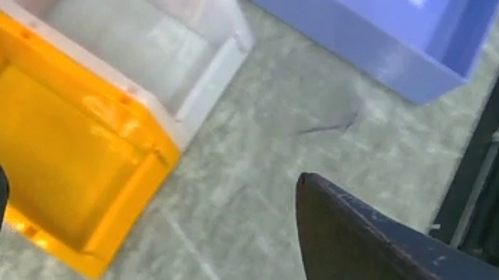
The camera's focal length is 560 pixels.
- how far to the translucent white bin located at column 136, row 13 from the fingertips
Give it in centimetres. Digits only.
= 38.0
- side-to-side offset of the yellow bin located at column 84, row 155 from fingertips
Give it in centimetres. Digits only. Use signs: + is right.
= -6.9
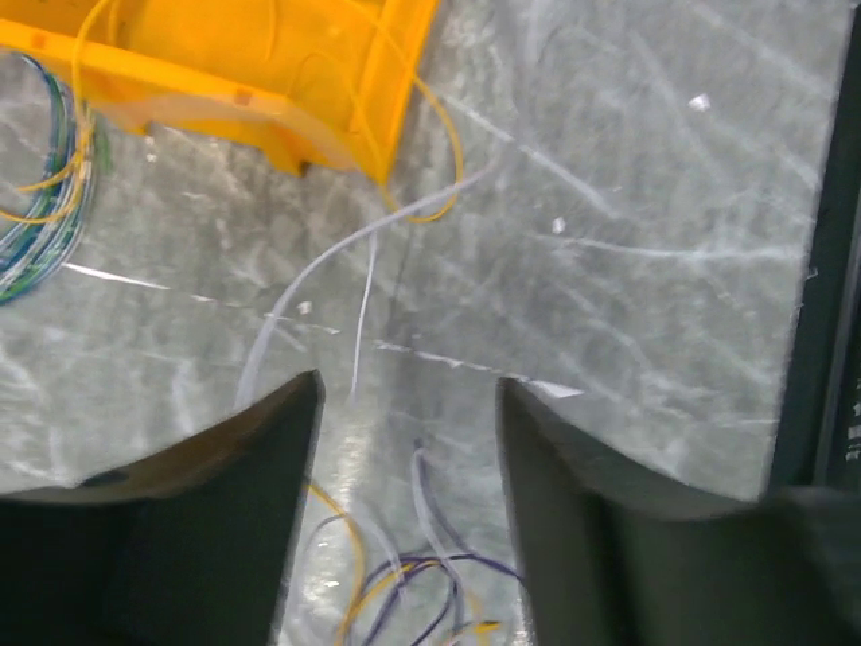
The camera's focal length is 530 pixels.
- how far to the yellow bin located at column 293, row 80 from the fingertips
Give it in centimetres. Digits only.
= 22.1
